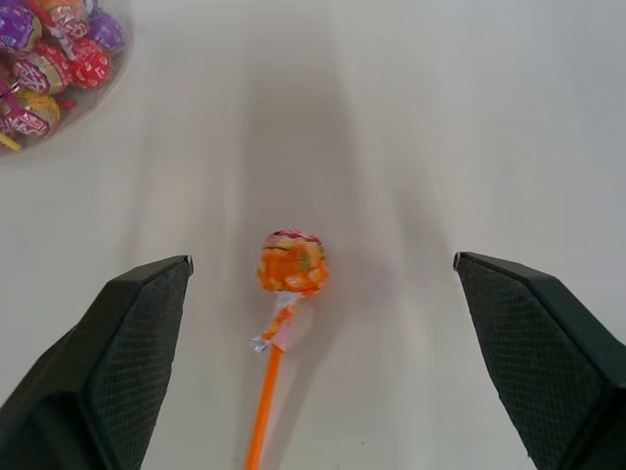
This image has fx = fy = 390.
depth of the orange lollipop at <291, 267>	13.6 cm
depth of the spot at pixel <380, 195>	16.2 cm
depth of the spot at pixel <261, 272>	13.9 cm
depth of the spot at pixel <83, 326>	6.4 cm
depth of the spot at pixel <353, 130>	18.0 cm
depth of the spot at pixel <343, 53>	20.4 cm
